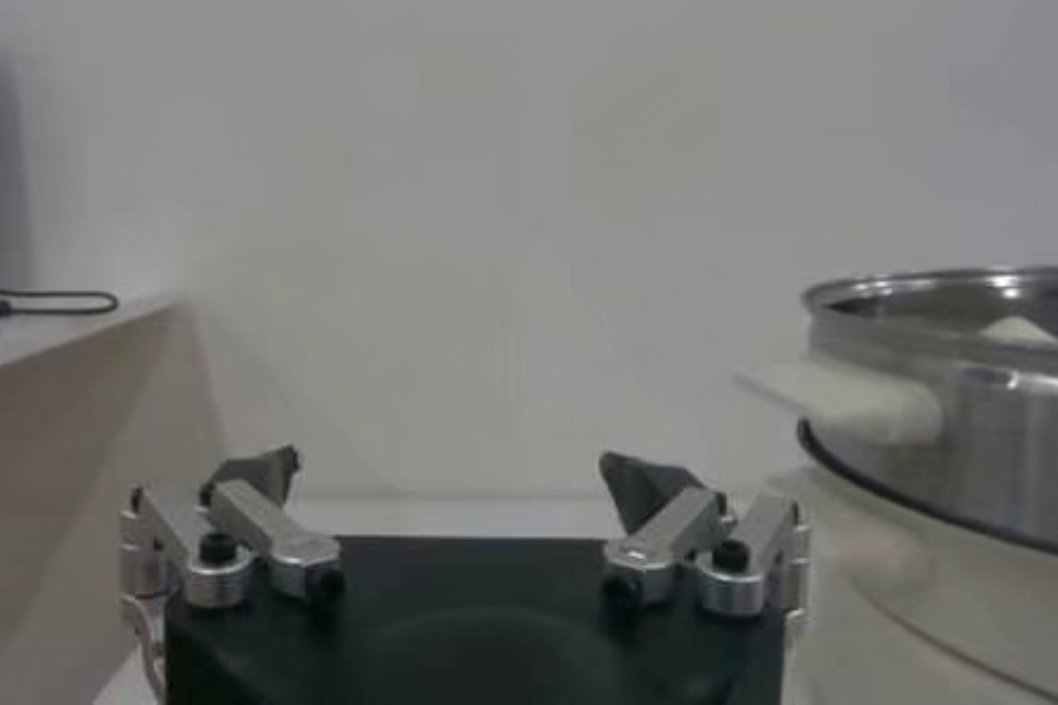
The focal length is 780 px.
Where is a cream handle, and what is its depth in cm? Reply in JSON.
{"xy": [874, 408], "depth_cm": 29.7}
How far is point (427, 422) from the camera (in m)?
0.71
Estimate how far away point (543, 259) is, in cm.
69.3
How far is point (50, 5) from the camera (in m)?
0.73
